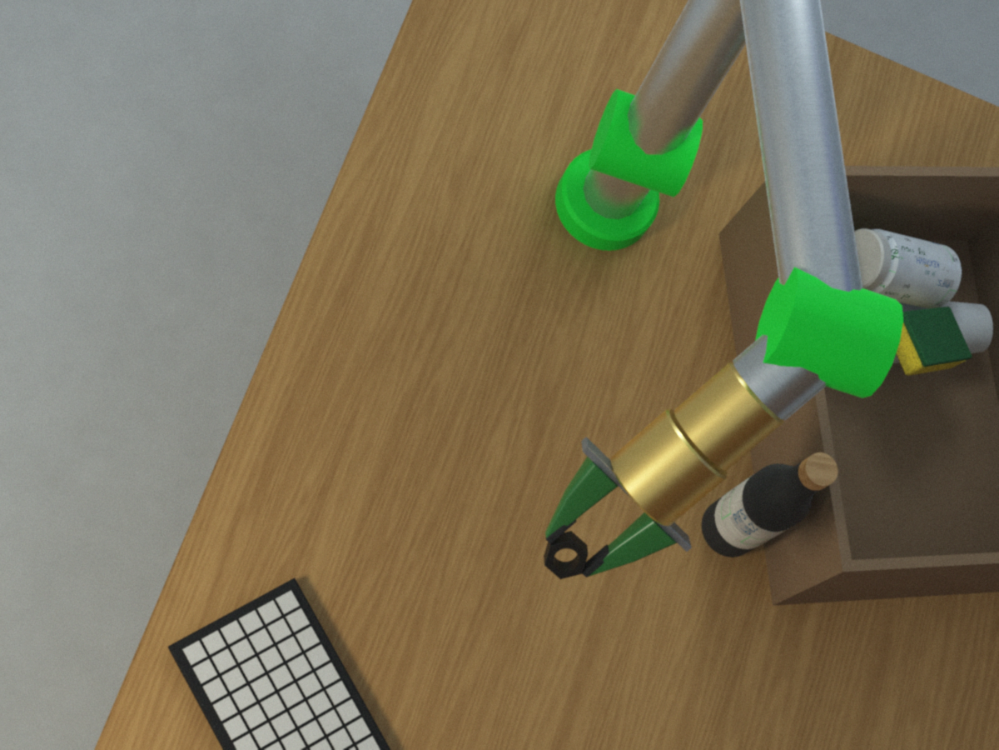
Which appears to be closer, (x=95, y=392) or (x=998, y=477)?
(x=998, y=477)

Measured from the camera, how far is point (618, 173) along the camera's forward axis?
1566 millimetres

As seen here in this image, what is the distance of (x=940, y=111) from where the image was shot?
1851 millimetres

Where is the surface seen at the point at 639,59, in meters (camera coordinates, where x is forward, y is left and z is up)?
(1.785, -0.154, 0.346)

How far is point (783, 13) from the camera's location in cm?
126.9

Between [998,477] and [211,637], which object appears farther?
[998,477]

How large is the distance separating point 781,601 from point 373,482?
1.367 feet

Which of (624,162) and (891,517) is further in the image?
(891,517)

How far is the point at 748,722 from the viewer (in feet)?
5.175

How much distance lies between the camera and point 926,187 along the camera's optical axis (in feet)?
5.396

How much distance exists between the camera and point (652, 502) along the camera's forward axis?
50.22 inches

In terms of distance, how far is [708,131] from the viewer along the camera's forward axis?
177.5 centimetres

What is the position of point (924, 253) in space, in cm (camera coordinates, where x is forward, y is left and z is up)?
(161.8, -42.3, 12.0)

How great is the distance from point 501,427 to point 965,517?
1.635 ft

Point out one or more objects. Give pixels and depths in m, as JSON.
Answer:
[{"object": "nut", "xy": [569, 566], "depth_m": 1.336}, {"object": "jar", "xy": [907, 267], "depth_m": 1.600}]

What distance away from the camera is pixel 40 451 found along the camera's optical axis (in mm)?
2129

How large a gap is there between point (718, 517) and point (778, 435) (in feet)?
0.331

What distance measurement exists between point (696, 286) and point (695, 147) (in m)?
0.208
